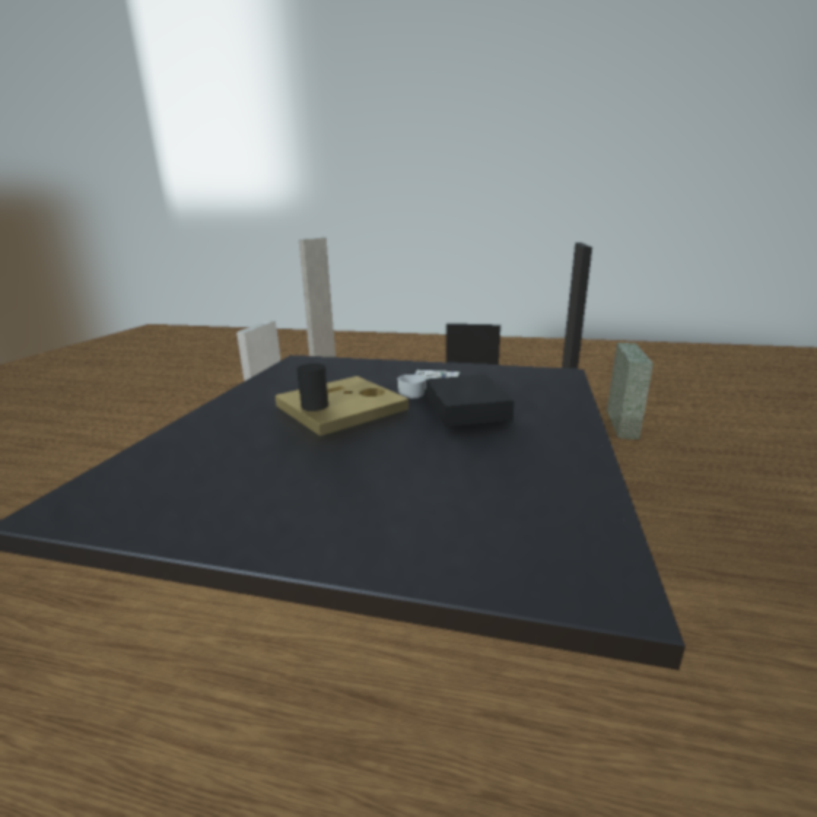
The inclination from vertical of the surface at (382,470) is 90°.
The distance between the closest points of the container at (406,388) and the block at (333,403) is 0.029 metres.
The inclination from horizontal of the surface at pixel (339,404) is 0°.
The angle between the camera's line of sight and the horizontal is 22°.
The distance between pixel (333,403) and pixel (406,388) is 0.147 metres.
